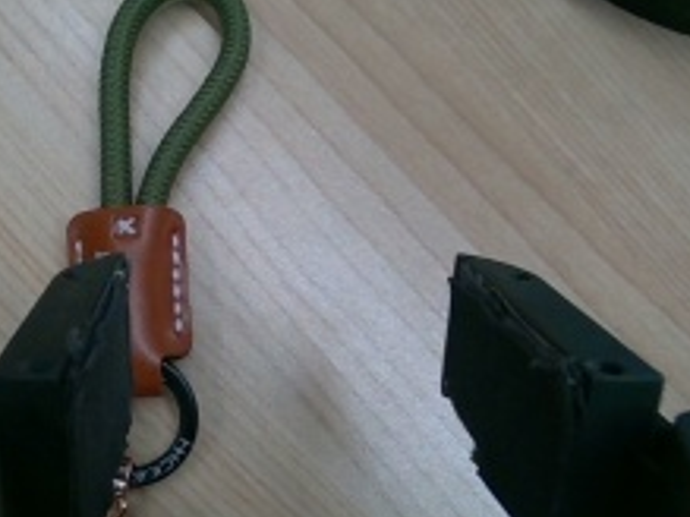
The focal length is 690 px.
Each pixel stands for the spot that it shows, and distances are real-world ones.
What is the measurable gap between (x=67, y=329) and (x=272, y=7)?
121mm

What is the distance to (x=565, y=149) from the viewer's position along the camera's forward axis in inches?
7.00

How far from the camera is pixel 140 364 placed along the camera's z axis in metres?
0.132

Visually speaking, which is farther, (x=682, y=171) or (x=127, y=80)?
(x=682, y=171)

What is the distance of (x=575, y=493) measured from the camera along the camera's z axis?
7.8 centimetres

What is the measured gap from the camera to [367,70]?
17.3 cm

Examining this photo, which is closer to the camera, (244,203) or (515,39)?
(244,203)

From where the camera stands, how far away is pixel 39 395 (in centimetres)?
6.6

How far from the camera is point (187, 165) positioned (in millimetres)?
157

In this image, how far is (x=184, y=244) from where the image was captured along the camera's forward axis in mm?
143

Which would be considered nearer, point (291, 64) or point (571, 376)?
point (571, 376)

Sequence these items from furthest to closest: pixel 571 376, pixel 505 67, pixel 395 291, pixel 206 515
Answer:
pixel 505 67
pixel 395 291
pixel 206 515
pixel 571 376

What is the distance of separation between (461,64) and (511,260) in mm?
51

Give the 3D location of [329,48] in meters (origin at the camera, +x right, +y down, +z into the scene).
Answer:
(-0.005, -0.052, 0.172)

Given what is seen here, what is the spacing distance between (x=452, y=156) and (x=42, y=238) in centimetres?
9.8

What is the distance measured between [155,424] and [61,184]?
2.32 inches

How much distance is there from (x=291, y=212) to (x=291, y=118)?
24 millimetres

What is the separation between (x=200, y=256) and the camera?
0.500ft

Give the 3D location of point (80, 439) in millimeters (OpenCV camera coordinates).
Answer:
(-28, 20, 70)

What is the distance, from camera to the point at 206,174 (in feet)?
0.517

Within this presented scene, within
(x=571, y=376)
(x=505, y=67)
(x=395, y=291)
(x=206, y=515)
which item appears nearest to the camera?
(x=571, y=376)

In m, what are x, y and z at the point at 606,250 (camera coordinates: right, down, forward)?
(0.060, -0.002, 0.173)
